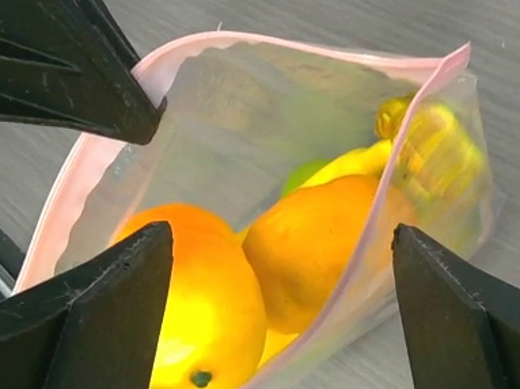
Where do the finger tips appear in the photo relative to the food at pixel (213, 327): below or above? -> The finger tips appear above the food at pixel (213, 327) in the photo.
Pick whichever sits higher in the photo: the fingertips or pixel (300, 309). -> The fingertips are higher in the photo.
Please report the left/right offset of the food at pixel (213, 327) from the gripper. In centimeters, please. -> Looks like 2.3 cm to the left.
